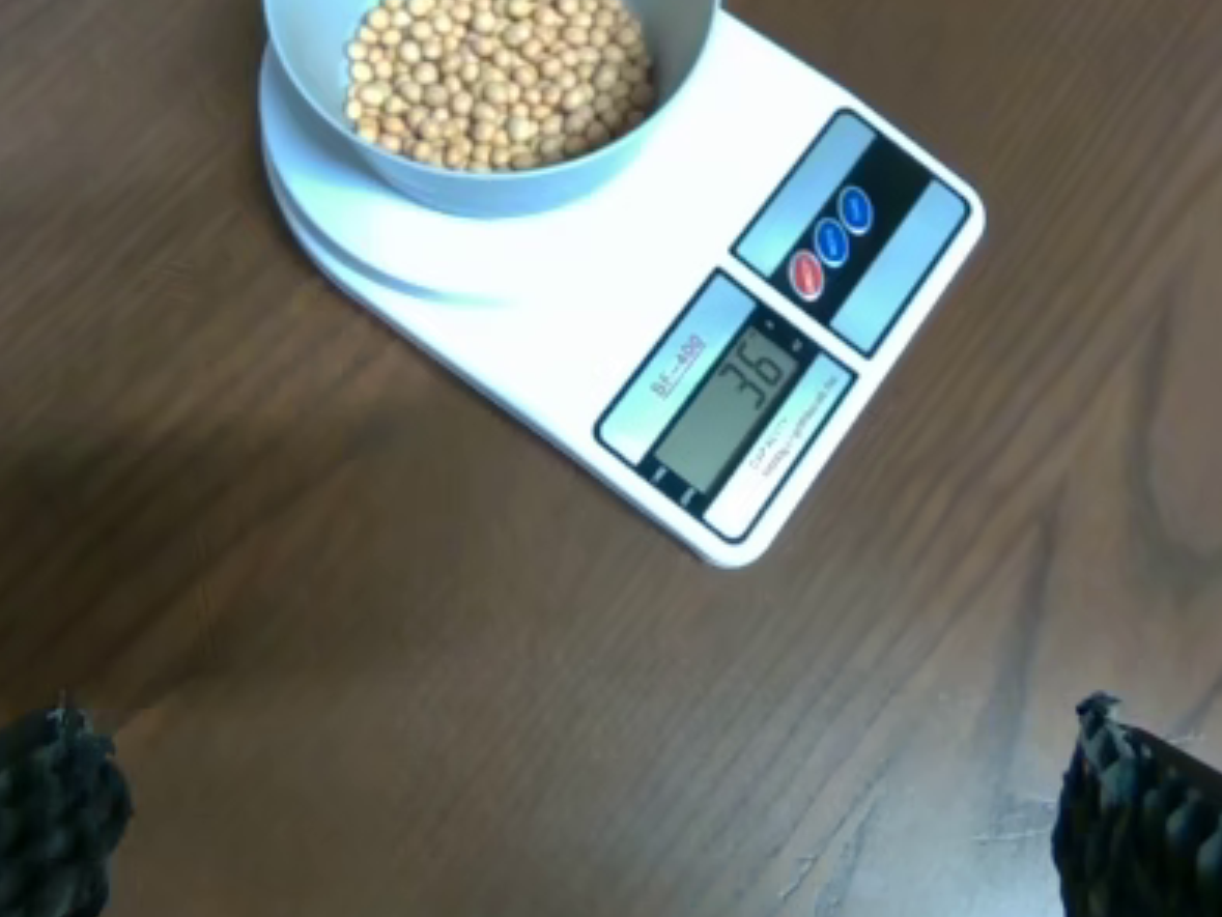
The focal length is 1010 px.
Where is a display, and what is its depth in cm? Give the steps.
Location: (732, 405)
Opposite edges: (680, 473), (777, 344)
Size in pixels = √((777 - 680)² + (473 - 344)²) = 161 px
Physical size ≈ 5.1 cm
Distance = focal length · physical size / size in pixels = 1010 · 5.1 / 161 = 32.0 cm
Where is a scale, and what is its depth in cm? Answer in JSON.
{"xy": [676, 318], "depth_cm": 30.8}
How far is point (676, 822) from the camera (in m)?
0.288
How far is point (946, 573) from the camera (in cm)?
31.2
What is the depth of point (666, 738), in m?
0.294
